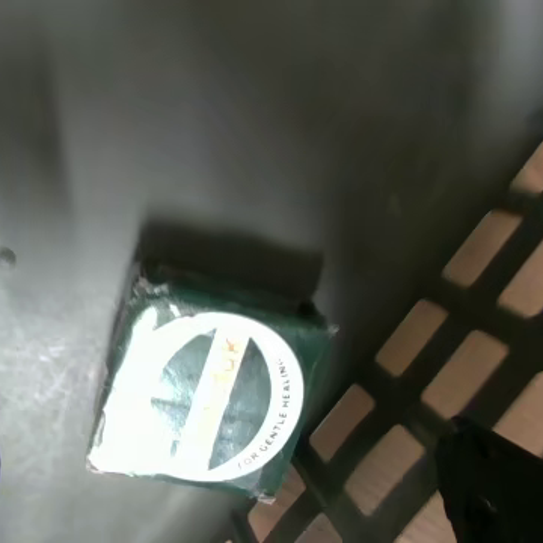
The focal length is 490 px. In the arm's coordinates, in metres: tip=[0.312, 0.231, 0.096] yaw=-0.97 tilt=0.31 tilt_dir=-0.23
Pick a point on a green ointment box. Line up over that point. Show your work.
Green ointment box: pixel (220, 346)
Going straight down, the gripper lands at: (169, 345)
Gap right in the image ~ 0.014 m
Gap up in the image ~ -0.001 m
Image right, in the arm's axes = (cos(yaw), sin(yaw)) = (cos(-0.97), sin(-0.97)) = (0.565, -0.825)
Image up, in the arm's axes = (-sin(yaw), cos(yaw)) = (0.825, 0.565)
Move = gap right * image right + gap up * image up = 0.014 * (0.565, -0.825) + (-0.001) * (0.825, 0.565) = (0.007, -0.012) m
New position = tip + move = (0.312, 0.231) + (0.007, -0.012) = (0.319, 0.219) m
Length of the move = sqrt(0.007**2 + (-0.012)**2) = 0.014 m
Already lined up (within 0.02 m)? 0.014 < 0.02, so yes
